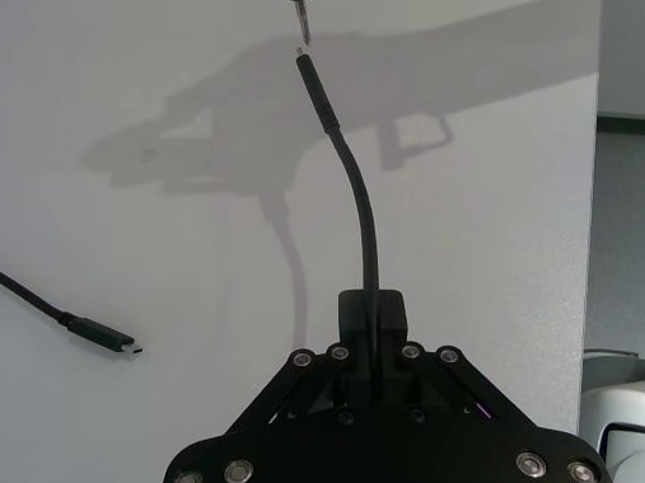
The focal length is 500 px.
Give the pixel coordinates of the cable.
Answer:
(364, 209)

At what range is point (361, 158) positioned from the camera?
10.58 inches

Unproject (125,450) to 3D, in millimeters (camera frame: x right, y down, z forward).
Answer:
(-80, 85, 205)

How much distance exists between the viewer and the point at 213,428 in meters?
0.205

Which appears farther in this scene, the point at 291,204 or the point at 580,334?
the point at 291,204

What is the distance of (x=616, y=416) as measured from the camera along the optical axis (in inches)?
24.96

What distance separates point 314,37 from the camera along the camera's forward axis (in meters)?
0.321

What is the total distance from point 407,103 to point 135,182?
6.10 inches

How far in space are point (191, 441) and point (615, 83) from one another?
142.1cm

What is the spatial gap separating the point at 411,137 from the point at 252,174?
0.088 m

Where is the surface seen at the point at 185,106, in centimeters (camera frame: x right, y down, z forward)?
(-7.9, -7.8, 29.6)

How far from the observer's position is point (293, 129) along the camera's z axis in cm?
28.3

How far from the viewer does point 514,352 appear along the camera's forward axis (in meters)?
0.212

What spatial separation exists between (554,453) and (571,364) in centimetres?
12.1

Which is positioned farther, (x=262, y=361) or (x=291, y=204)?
(x=291, y=204)

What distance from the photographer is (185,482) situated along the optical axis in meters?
0.102

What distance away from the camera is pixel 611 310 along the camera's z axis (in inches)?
44.94

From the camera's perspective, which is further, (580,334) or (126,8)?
(126,8)
